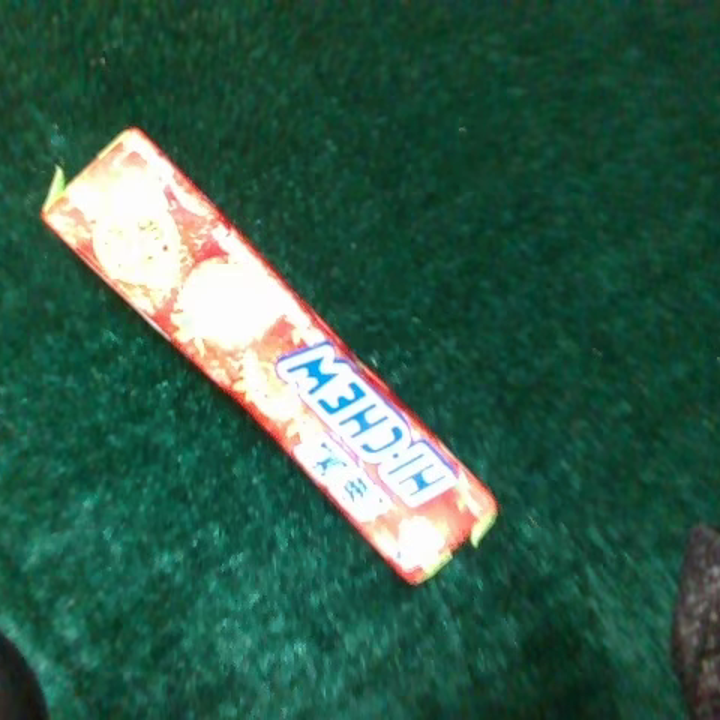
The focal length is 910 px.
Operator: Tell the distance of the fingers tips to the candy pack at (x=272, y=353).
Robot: approximately 3.8 inches
